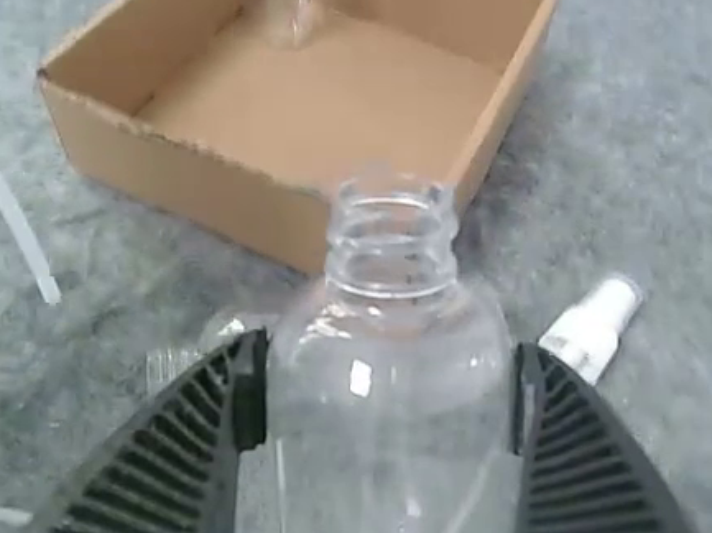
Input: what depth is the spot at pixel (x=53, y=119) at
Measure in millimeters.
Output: approx. 288 mm
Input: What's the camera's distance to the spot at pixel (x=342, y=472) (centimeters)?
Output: approx. 12.3 cm
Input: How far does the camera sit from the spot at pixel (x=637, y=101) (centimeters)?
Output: approx. 36.3 cm
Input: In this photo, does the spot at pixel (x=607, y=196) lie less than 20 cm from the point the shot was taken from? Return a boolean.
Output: false
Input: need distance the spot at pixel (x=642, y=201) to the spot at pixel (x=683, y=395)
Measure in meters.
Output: approx. 0.093 m
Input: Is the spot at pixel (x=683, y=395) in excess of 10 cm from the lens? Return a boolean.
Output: true
